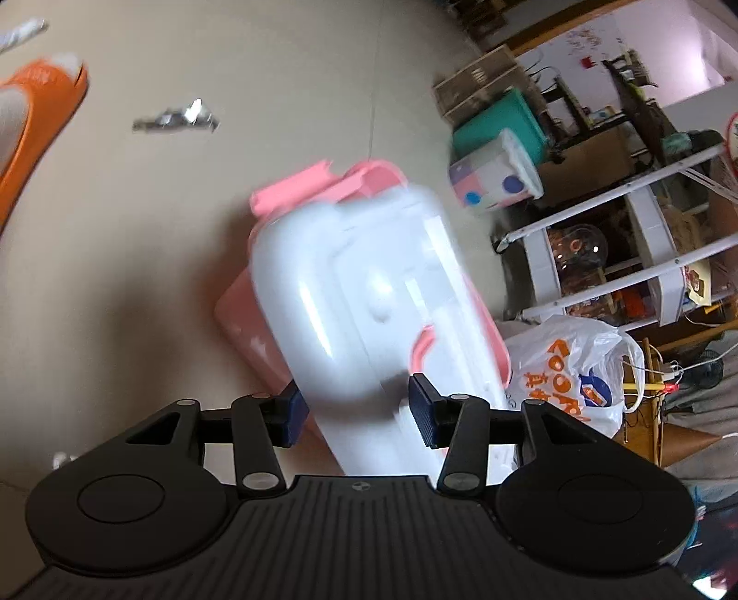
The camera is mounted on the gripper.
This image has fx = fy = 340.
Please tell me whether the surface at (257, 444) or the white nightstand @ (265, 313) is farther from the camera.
no white nightstand in this image
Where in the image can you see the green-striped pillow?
no green-striped pillow in view
